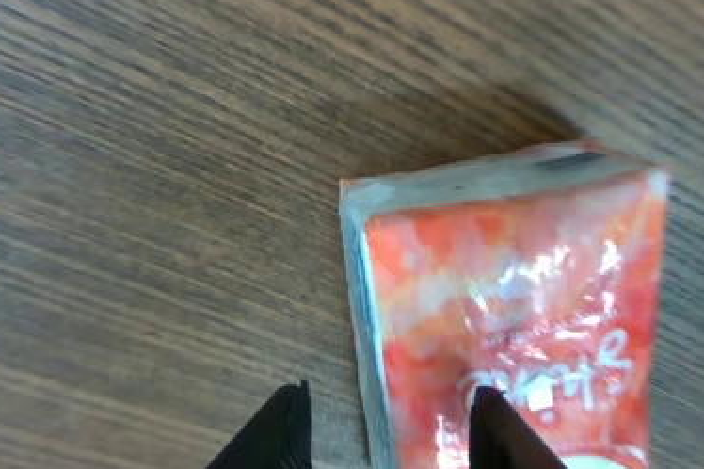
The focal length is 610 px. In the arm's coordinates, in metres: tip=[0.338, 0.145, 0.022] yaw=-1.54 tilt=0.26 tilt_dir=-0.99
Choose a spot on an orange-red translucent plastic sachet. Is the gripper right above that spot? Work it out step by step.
Orange-red translucent plastic sachet: pixel (528, 326)
Spot straight below the gripper: (388, 414)
Error right in the picture ~ 0.022 m
Error up in the picture ~ 0.012 m
Picture right, in the arm's axes = (cos(yaw), sin(yaw)) = (cos(-1.54), sin(-1.54)) = (0.031, -1.000)
Picture up, in the arm's axes = (-sin(yaw), cos(yaw)) = (1.000, 0.031)
Move = error right * picture right + error up * picture up = 0.022 * (0.031, -1.000) + 0.012 * (1.000, 0.031) = (0.013, -0.022) m
Goal = tip + move = (0.338, 0.145) + (0.013, -0.022) = (0.351, 0.123) m
Distance to move = sqrt(0.013**2 + (-0.022)**2) = 0.026 m
Lined up (within 0.02 m)? 0.026 >= 0.02, so no
